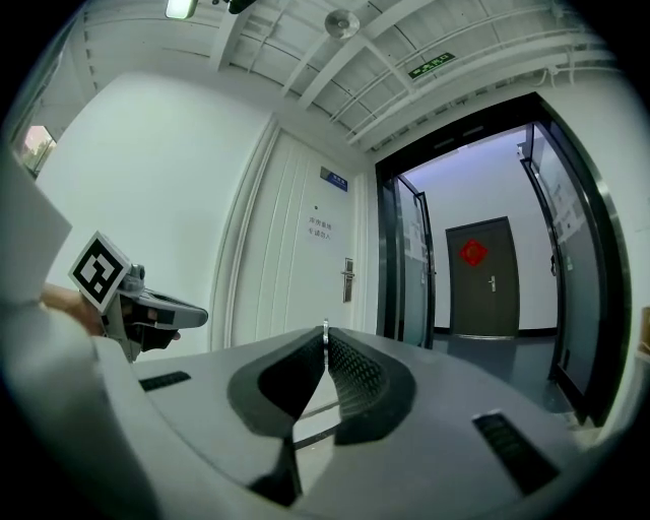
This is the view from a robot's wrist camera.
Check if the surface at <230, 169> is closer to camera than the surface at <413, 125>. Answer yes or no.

yes

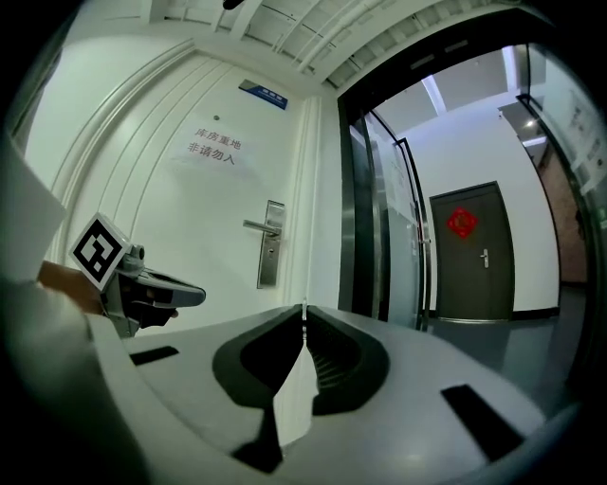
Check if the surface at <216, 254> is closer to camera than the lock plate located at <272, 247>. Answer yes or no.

yes

